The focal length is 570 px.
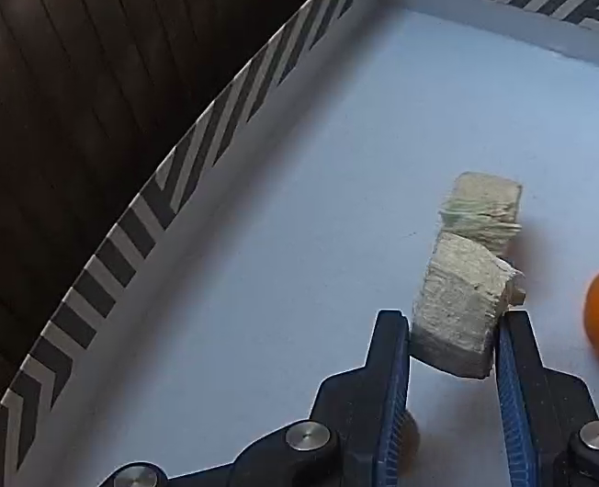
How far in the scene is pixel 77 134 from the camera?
28.4 cm

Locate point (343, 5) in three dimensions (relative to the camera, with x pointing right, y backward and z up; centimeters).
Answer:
(1.4, -21.0, 9.4)

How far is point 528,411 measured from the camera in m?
0.082

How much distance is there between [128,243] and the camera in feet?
0.512

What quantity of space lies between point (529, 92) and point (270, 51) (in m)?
0.099

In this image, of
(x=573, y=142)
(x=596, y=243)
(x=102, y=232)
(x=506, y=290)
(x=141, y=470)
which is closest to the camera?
(x=141, y=470)

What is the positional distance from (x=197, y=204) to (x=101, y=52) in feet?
0.495

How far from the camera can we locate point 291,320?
0.166m

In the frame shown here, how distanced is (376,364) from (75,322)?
0.288ft

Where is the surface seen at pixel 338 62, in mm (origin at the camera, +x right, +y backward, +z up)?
(14, -217, 71)

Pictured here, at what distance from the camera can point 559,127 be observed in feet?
0.614

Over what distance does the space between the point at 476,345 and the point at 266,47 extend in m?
0.121

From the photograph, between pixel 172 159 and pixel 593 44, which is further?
pixel 593 44

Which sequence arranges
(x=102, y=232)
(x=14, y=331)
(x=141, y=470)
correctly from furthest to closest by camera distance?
(x=102, y=232), (x=14, y=331), (x=141, y=470)

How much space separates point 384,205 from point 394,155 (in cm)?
2.1

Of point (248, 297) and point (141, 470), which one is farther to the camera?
point (248, 297)

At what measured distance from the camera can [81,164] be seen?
294 millimetres

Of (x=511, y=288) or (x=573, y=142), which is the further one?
(x=573, y=142)

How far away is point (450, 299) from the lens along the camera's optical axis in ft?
0.359

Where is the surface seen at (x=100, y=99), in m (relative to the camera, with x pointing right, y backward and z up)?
(-0.112, -0.290, 0.074)

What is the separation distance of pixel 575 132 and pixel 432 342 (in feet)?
0.389

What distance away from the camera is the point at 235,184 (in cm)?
19.0

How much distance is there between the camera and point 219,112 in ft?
0.562
